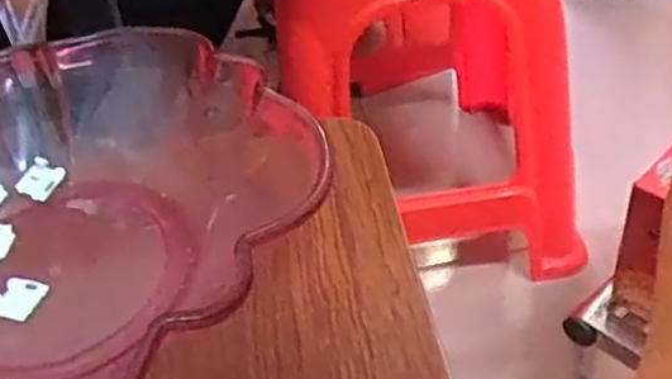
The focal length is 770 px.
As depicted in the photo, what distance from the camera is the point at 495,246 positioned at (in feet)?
3.516

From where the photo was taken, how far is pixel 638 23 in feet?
5.711

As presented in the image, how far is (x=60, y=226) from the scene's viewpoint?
38.4 centimetres

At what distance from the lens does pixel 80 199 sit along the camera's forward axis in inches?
15.49

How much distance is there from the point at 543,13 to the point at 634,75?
1.045 metres

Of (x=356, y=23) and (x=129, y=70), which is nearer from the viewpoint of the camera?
(x=129, y=70)

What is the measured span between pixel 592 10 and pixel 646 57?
0.685 ft

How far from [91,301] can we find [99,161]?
9.6 cm

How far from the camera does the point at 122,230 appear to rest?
1.227ft

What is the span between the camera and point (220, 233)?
1.121 feet

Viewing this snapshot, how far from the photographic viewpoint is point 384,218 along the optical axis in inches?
14.39

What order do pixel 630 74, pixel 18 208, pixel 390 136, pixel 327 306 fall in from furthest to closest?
pixel 630 74
pixel 390 136
pixel 18 208
pixel 327 306

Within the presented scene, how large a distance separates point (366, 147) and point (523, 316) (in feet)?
2.096

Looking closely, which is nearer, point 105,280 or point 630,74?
point 105,280

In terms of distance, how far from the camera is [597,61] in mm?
1738

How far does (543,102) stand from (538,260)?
0.231m

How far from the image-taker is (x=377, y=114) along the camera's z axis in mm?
1326

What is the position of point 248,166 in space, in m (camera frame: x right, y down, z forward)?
(-0.040, -0.010, 0.349)

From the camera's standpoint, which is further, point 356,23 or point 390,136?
point 390,136

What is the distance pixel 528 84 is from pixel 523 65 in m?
0.025

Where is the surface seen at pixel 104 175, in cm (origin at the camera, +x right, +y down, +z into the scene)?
(-12.3, -0.7, 40.3)

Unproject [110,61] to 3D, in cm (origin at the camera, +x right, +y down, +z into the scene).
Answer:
(-12.3, -6.9, 41.2)

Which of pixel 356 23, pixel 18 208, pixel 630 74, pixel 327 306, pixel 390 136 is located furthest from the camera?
pixel 630 74
